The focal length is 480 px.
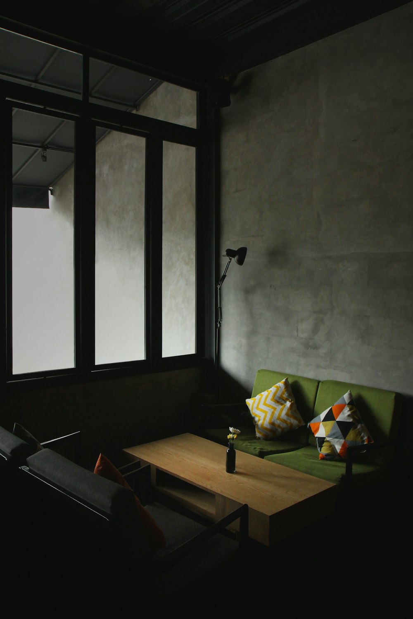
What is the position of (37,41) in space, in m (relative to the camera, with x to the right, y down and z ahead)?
(-1.40, -2.21, 4.00)

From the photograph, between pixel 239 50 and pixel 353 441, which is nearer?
pixel 353 441

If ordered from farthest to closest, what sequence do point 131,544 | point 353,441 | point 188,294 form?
point 188,294 > point 353,441 > point 131,544

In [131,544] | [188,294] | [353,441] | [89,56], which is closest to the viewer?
[131,544]

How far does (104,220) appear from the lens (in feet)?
15.1

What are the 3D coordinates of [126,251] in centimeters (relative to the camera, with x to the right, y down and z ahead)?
(-80, -58, 481)

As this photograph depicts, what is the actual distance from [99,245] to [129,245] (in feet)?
1.35

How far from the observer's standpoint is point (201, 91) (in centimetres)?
520

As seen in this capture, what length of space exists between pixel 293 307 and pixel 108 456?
220 cm

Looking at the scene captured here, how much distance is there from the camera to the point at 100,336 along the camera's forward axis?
14.9ft

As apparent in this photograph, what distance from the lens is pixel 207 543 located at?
2541mm

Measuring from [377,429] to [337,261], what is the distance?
56.1 inches

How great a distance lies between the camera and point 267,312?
187 inches

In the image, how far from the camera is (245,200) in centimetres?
495

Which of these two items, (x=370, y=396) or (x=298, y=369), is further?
(x=298, y=369)

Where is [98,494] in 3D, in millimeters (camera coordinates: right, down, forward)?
(-442, 761, 1990)

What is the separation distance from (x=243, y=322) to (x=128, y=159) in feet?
6.52

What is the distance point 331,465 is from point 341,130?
273 centimetres

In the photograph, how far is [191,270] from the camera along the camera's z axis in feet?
17.3

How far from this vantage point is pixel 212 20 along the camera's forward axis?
4.42 m

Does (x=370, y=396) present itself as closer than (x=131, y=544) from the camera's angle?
No

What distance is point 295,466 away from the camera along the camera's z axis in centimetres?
359

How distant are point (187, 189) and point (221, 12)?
1674 mm
